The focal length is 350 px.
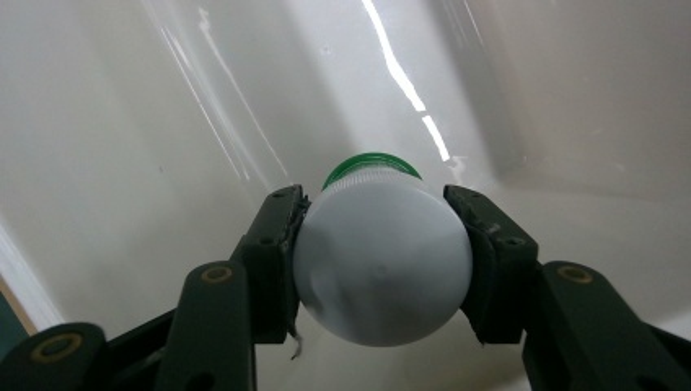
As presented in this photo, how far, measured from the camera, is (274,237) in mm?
78

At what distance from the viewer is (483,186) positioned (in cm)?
19.4

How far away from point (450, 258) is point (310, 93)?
0.454 ft

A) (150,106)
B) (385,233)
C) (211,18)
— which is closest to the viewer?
(385,233)

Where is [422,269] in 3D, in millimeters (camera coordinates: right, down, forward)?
(17, 16, 78)

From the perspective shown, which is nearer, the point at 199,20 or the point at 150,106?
the point at 150,106

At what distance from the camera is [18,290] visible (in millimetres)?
81

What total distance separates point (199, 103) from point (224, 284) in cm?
15.1

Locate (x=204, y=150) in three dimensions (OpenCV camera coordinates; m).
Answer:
(-0.073, -0.024, 0.186)

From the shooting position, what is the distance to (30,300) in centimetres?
8.2

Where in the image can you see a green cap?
(374, 162)

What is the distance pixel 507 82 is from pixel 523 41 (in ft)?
0.067

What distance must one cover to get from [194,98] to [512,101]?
17.0cm

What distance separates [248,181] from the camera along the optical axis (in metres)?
0.199

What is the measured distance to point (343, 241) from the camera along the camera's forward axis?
0.078 m

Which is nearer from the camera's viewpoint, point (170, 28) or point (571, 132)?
point (571, 132)

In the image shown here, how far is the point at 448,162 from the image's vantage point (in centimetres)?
19.4

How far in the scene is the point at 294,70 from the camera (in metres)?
0.189
